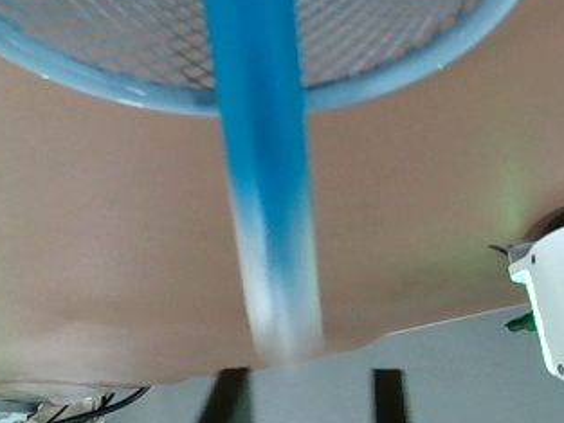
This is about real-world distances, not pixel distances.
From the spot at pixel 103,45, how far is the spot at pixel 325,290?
50.8 cm.
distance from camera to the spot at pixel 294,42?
12.8 cm.
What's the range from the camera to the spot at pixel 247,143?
13.4 cm.
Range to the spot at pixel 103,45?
12.5 cm.
